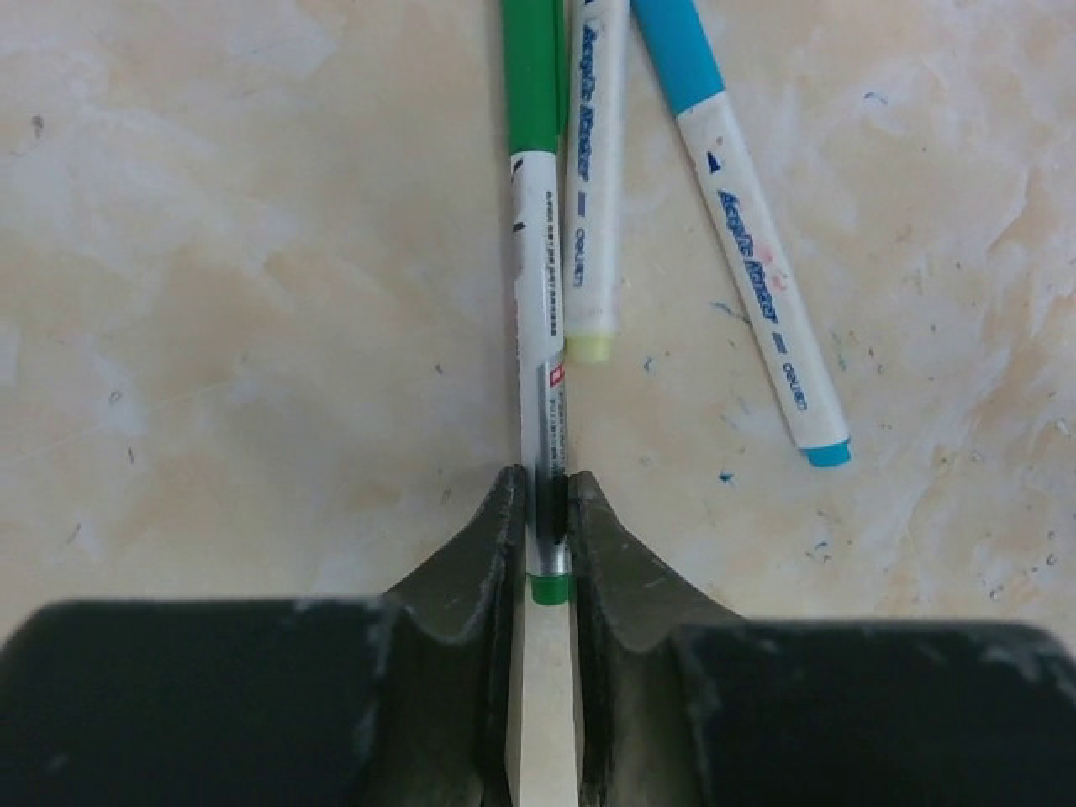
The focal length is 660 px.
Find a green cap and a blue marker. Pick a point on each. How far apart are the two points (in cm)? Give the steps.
Green cap: pixel (535, 71), depth ≈ 13.7 cm
Blue marker: pixel (669, 24), depth ≈ 14.2 cm
Offset across the image ≈ 3.2 cm
Depth offset = 14.2 - 13.7 = 0.5 cm
Straight-line distance = sqrt(offset across the image^2 + depth offset^2) = sqrt(3.2^2 + 0.5^2) = 3.2 cm
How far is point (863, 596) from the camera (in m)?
0.178
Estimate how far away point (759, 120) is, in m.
0.159
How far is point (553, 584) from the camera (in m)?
0.152
